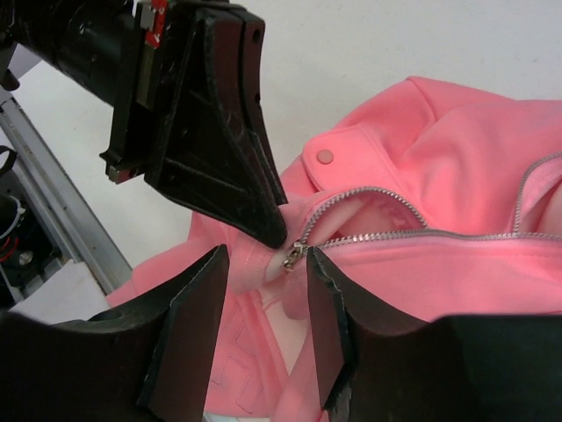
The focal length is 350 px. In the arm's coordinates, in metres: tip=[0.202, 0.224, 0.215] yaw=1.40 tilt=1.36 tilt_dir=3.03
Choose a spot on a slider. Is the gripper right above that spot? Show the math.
Slider: pixel (294, 256)
Going straight down, the gripper lands at: (326, 326)
Gap right in the image ≈ 0.003 m
Gap up in the image ≈ 0.016 m
Image right, in the arm's axes = (cos(yaw), sin(yaw)) = (cos(1.40), sin(1.40)) = (0.170, 0.985)
Image up, in the arm's axes = (-sin(yaw), cos(yaw)) = (-0.985, 0.170)
Move = gap right × image right + gap up × image up = 0.003 × (0.170, 0.985) + 0.016 × (-0.985, 0.170) = (-0.015, 0.006) m
Target = tip + move = (0.202, 0.224) + (-0.015, 0.006) = (0.187, 0.230) m
Distance to move = √((-0.015)² + 0.006²) = 0.016 m
Lined up (within 0.02 m)? 0.016 < 0.02, so yes
